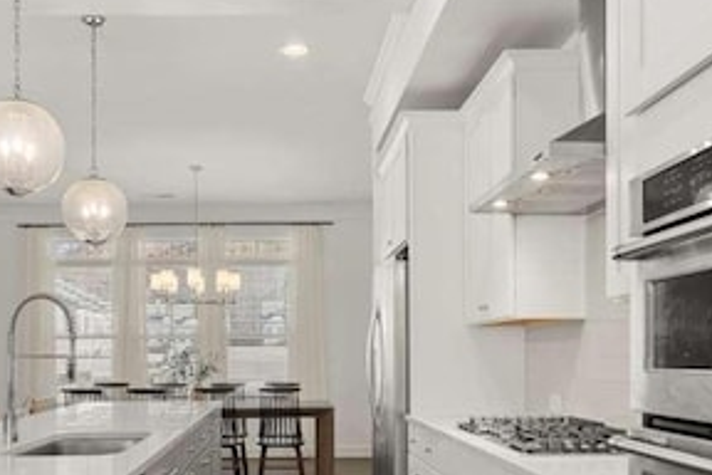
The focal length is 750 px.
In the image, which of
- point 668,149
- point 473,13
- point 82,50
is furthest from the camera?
point 82,50

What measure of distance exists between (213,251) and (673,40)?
7800mm

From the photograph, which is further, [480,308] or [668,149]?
[480,308]

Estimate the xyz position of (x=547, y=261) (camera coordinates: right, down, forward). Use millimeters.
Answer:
(810, 113, 3265)

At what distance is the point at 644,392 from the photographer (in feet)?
4.72

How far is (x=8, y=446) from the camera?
2.47 m

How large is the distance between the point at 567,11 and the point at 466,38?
1.46ft

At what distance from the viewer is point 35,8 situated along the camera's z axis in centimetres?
375

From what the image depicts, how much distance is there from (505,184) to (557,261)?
67 centimetres

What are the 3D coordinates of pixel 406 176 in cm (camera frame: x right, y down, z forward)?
(26, -31, 411)

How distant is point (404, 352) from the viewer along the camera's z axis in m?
3.95

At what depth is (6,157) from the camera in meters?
3.12

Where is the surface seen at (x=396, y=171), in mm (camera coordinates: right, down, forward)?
(227, -361, 4435)

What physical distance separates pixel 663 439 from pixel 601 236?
1.96 metres

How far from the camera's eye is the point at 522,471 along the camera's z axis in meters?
2.06

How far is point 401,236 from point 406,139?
1.70 ft

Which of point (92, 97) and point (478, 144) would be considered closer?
point (478, 144)

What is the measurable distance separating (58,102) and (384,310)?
9.65ft

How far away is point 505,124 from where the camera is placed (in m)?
3.34

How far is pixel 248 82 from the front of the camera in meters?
5.22

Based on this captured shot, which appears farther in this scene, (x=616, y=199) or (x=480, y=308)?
(x=480, y=308)

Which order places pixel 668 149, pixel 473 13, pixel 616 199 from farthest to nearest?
pixel 473 13 > pixel 616 199 > pixel 668 149

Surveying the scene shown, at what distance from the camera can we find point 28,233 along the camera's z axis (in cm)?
880
